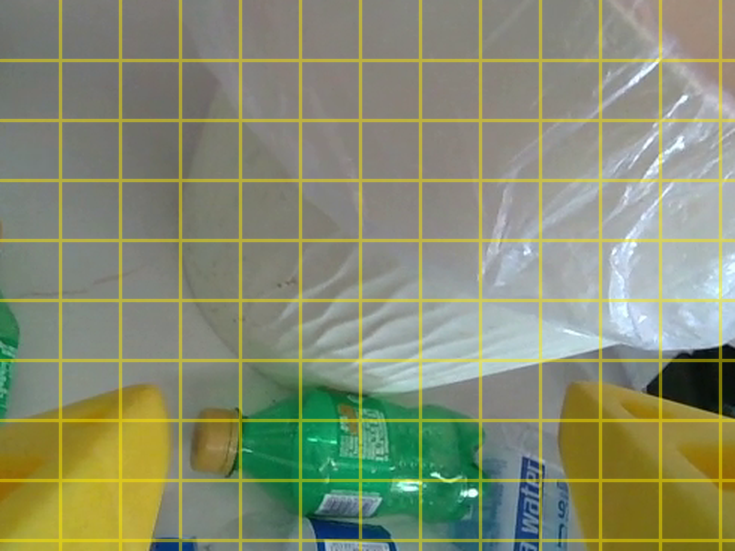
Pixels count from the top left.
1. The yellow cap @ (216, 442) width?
2.3 cm
